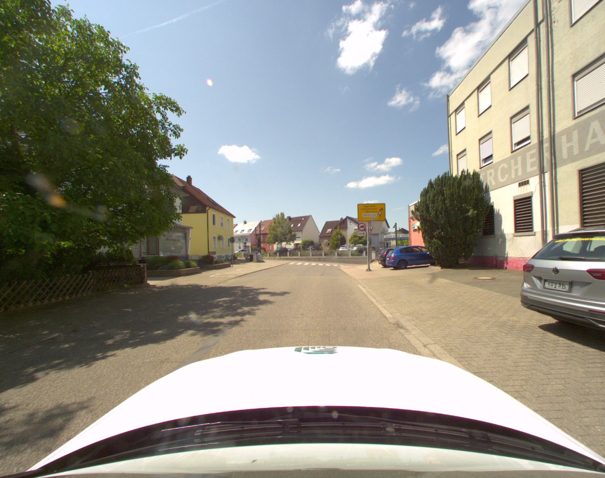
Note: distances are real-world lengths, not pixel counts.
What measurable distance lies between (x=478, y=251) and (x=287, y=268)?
1655cm

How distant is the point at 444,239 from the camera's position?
13931mm

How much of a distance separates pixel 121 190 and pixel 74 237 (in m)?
2.19

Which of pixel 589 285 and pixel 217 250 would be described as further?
pixel 217 250

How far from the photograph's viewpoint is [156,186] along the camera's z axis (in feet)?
34.6

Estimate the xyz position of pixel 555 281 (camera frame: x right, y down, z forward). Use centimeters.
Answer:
(378, 63, 373)

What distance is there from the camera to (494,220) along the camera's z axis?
13366 millimetres

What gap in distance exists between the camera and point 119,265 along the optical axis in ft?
42.3

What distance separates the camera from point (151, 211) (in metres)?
9.43

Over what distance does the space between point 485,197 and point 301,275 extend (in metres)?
11.3

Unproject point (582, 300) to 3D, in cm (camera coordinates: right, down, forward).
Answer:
(369, 80, 327)

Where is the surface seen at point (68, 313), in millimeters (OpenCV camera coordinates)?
(-6424, 2025, 7383)

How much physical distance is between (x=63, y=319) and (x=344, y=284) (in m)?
8.94

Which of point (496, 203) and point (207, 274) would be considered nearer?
point (496, 203)

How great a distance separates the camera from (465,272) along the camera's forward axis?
39.6 ft

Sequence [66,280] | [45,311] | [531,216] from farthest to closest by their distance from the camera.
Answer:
[531,216], [66,280], [45,311]

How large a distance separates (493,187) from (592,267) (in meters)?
12.2

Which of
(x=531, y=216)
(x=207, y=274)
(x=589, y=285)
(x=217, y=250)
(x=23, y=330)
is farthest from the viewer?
(x=217, y=250)

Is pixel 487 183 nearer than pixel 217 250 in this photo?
Yes

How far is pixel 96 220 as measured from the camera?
344 inches

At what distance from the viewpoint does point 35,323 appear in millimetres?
6434

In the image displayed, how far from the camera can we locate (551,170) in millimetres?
9772

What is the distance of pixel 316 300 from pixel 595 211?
9883mm
